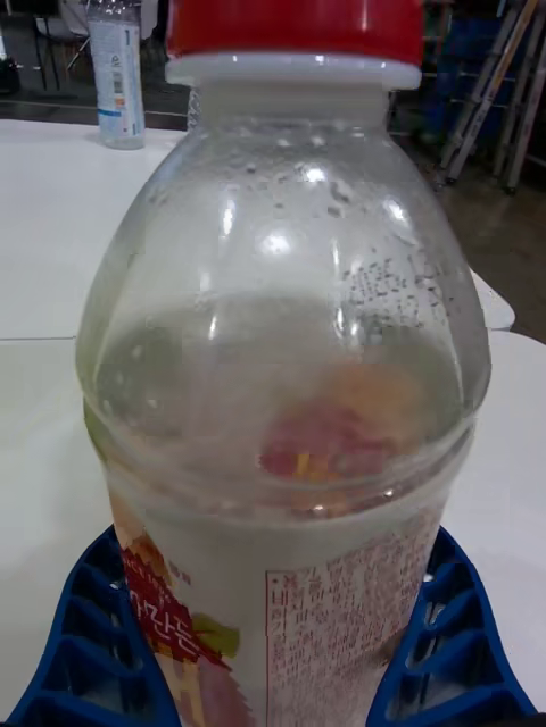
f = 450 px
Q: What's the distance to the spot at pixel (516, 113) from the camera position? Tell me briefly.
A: About 3.22 m.
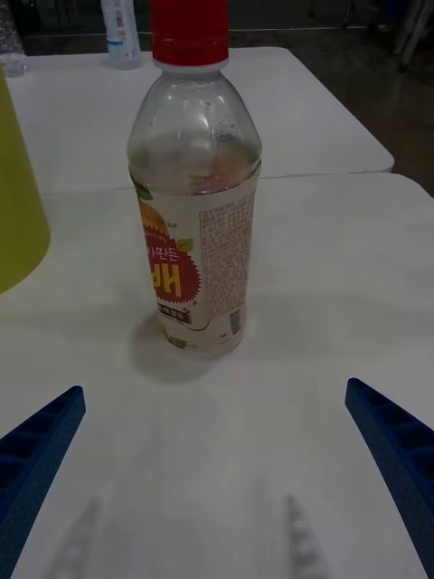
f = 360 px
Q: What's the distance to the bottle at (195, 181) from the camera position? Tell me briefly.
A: About 0.16 m.
